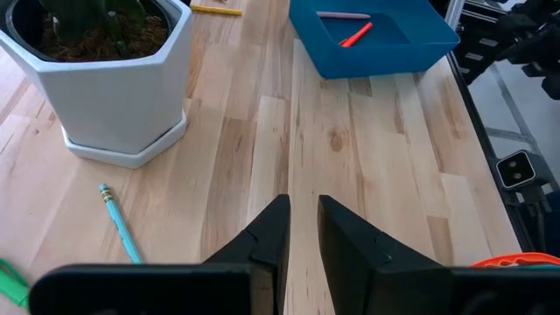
I want to know how far the spot at (441,166) is from the spot at (137,245). In mm, please.
403
How far does the camera sit from the spot at (501,52) (mm)?
704
Which one is closer up, the spot at (404,248) or the spot at (441,166)?
spot at (404,248)
I'd like the distance from the camera to the spot at (48,58). In mm, please.
194
How far is the spot at (48,58) away from the spot at (423,21) (mm)?
574
